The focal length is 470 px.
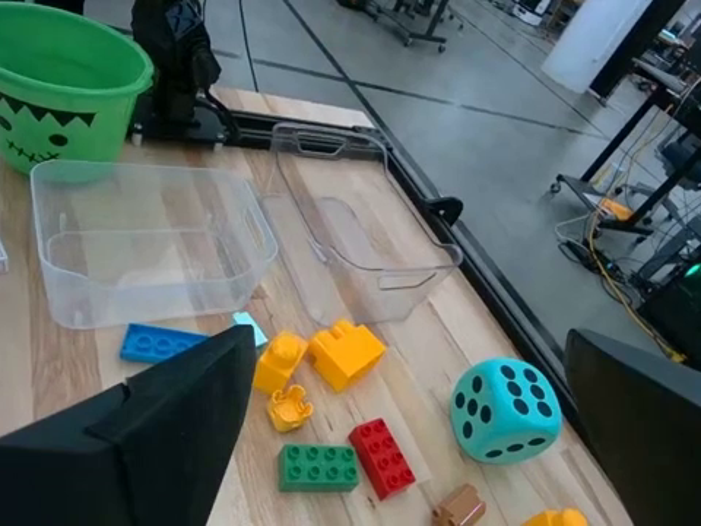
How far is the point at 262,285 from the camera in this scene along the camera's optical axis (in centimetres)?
54.4

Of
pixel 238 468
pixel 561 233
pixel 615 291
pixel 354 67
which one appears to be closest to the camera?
pixel 238 468

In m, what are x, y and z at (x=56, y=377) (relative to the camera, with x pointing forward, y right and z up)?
(0.385, -0.235, -0.092)

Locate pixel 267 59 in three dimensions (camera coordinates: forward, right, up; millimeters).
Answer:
(3525, -606, 1504)

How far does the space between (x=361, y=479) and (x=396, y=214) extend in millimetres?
449

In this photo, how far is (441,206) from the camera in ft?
2.583

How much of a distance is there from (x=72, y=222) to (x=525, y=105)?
17.721 feet

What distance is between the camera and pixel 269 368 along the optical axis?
429 millimetres

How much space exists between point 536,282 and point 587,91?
4.632 meters

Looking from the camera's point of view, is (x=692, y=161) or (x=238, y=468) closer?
(x=238, y=468)

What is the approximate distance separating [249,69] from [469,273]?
9.930ft

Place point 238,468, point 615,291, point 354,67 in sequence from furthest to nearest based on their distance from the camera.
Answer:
point 354,67, point 615,291, point 238,468

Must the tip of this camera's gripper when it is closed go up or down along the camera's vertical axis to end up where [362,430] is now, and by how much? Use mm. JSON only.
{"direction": "down", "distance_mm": 135}

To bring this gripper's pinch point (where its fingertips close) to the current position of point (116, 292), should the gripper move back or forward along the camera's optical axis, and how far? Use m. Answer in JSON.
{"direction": "forward", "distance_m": 0.294}

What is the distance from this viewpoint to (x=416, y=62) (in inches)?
193.22

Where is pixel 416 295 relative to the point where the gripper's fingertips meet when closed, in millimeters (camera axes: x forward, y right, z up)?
(444, 63, -19)

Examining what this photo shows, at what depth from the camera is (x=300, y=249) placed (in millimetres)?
614

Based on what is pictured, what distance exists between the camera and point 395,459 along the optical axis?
424 millimetres

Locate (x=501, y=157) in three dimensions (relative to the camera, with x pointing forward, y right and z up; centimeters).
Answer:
(390.9, 126.1, 88.1)

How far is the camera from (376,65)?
4.338 metres

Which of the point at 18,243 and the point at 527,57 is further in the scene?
the point at 527,57

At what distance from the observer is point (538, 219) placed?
10.838 feet

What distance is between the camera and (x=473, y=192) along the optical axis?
323.8 cm

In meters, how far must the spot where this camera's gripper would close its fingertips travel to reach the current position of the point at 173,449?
0.056

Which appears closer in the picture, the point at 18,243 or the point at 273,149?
the point at 18,243

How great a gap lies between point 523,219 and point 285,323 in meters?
2.994

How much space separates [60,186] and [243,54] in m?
3.302
